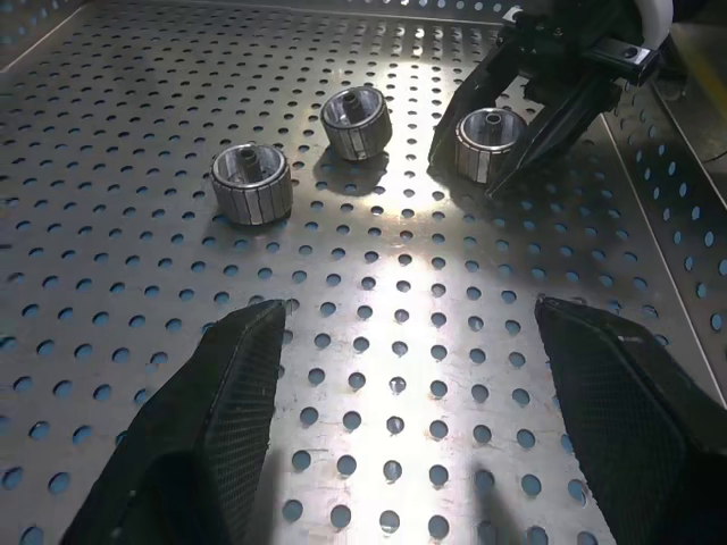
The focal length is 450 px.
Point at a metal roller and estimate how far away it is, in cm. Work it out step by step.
Location: (251, 173)
Opposite edges: (247, 145), (257, 224)
Span in the image = √((257 − 247)² + (224 − 145)²) = 80 px
True span ≈ 3.6 cm
Depth = focal length × true span / span in the image = 450 × 3.6 / 80 = 20.2 cm
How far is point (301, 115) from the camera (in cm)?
26.9
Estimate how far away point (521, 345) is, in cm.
17.0
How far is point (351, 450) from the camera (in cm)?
14.6
